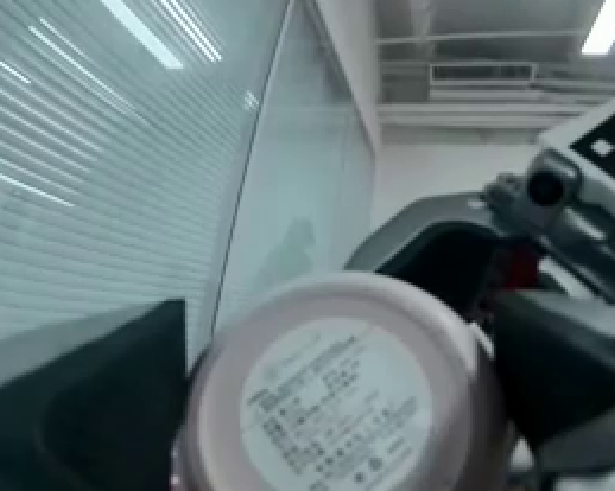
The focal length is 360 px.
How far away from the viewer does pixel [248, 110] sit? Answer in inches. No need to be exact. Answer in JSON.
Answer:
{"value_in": 42}
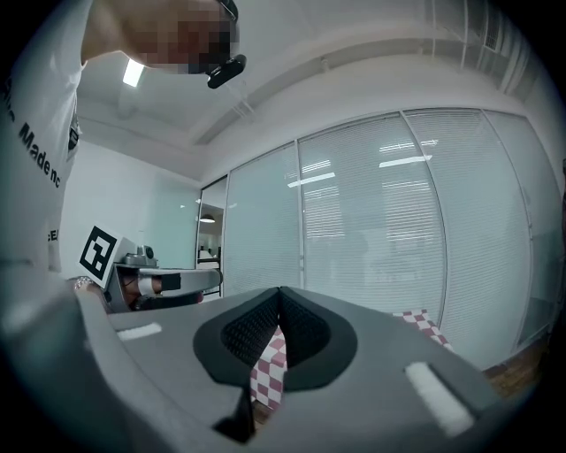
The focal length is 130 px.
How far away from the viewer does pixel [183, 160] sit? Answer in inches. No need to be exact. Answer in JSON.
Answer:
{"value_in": 93}
